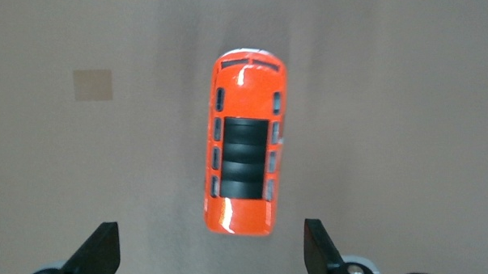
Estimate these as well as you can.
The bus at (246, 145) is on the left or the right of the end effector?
Right.

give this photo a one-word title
bus

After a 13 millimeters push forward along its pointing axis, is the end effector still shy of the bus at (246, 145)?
Yes.

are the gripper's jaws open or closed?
open

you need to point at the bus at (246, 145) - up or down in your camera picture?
Up.

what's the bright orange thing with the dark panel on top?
a toy bus or van

